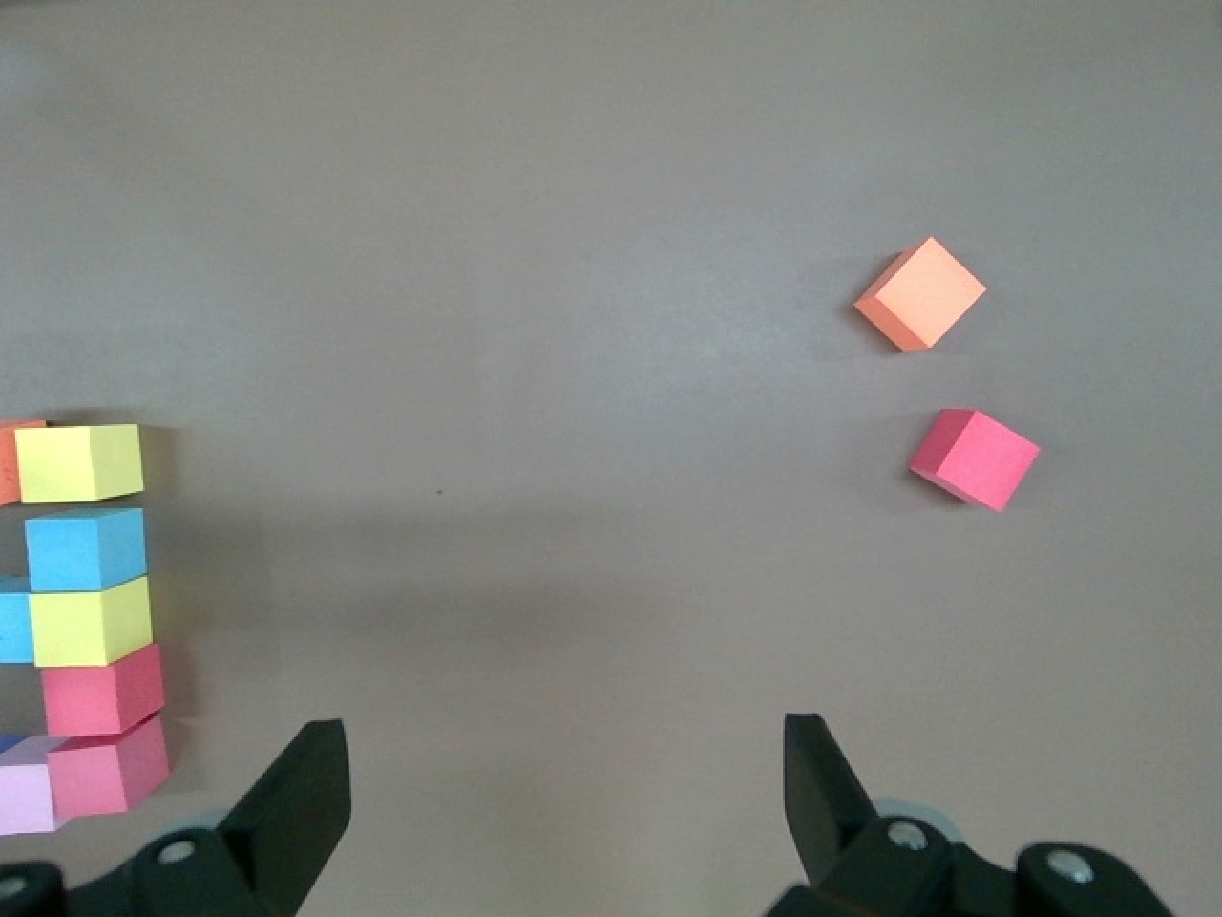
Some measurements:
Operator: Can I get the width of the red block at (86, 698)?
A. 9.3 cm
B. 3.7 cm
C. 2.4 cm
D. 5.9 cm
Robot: D
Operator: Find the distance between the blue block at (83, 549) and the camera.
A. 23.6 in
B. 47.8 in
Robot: A
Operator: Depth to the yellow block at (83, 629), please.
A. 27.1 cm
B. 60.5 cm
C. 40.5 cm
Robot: B
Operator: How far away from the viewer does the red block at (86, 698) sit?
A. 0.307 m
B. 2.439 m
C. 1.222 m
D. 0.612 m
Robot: D
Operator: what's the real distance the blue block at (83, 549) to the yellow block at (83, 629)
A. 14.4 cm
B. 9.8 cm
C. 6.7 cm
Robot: C
